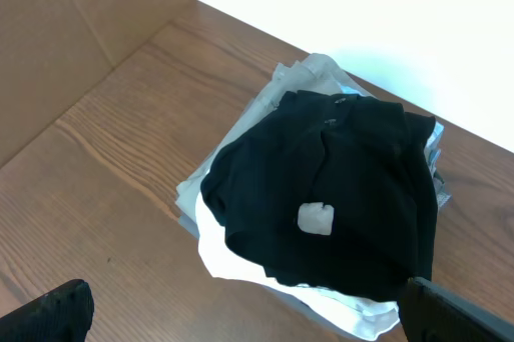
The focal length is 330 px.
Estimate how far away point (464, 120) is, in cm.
46.3
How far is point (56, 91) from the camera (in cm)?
48.7
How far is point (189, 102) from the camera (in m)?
0.52
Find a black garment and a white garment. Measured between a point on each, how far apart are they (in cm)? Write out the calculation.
Black garment: pixel (330, 151), depth ~ 28.6 cm
White garment: pixel (366, 318), depth ~ 30.2 cm
Difference across the image ~ 15.9 cm
Depth difference = 30.2 - 28.6 = 1.6 cm
Distance = sqrt(difference across the image**2 + depth difference**2) = sqrt(15.9**2 + 1.6**2) = 16.0 cm
